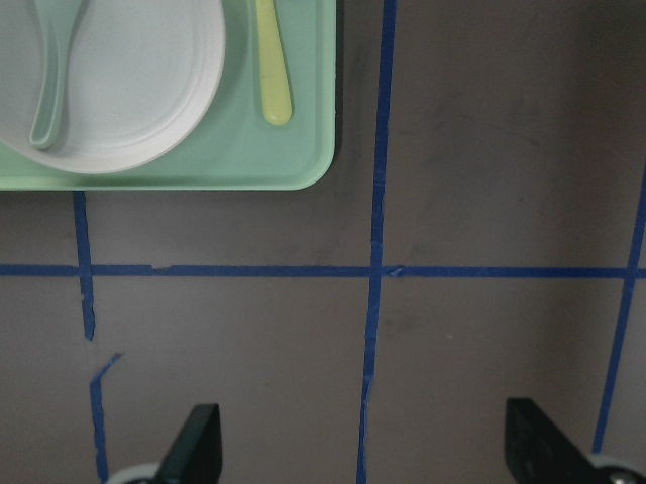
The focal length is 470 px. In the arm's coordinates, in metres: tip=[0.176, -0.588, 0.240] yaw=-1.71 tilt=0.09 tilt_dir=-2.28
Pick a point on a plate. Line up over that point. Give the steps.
Plate: pixel (146, 57)
Where the gripper would land: (318, 268)
Gap right in the picture ~ -0.125 m
Gap up in the picture ~ 0.169 m
Picture right, in the arm's axes = (cos(yaw), sin(yaw)) = (cos(-1.71), sin(-1.71)) = (-0.139, -0.990)
Picture up, in the arm's axes = (-sin(yaw), cos(yaw)) = (0.990, -0.139)
Move = gap right * picture right + gap up * picture up = -0.125 * (-0.139, -0.990) + 0.169 * (0.990, -0.139) = (0.185, 0.100) m
Target = tip + move = (0.176, -0.588) + (0.185, 0.100) = (0.361, -0.488) m
Distance to move = sqrt(0.185**2 + 0.100**2) = 0.210 m
Lined up already (within 0.02 m)? 0.210 >= 0.02, so no
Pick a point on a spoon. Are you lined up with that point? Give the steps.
Spoon: pixel (275, 85)
Where the gripper would land: (318, 268)
Gap right in the picture ~ -0.031 m
Gap up in the picture ~ 0.148 m
Picture right, in the arm's axes = (cos(yaw), sin(yaw)) = (cos(-1.71), sin(-1.71)) = (-0.139, -0.990)
Picture up, in the arm's axes = (-sin(yaw), cos(yaw)) = (0.990, -0.139)
Move = gap right * picture right + gap up * picture up = -0.031 * (-0.139, -0.990) + 0.148 * (0.990, -0.139) = (0.151, 0.010) m
Target = tip + move = (0.176, -0.588) + (0.151, 0.010) = (0.327, -0.578) m
Distance to move = sqrt(0.151**2 + 0.010**2) = 0.151 m
Lined up (within 0.02 m)? 0.151 >= 0.02, so no
